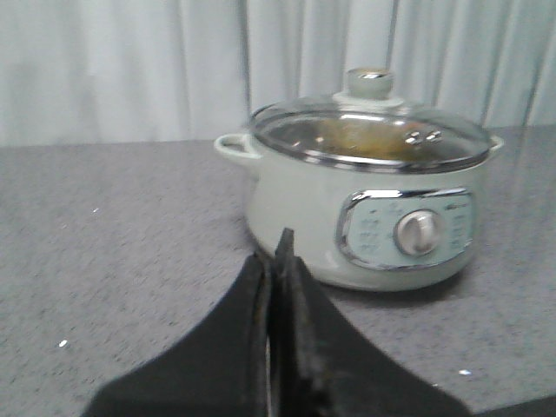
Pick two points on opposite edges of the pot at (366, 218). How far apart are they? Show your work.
Physical size: about 24.2 cm
Edge pixels: (249, 120), (473, 240)
Apparent size = sqrt((473 - 249)^2 + (240 - 120)^2) = 254 px
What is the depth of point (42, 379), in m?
0.31
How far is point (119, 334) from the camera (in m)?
0.35
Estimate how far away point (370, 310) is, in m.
0.38
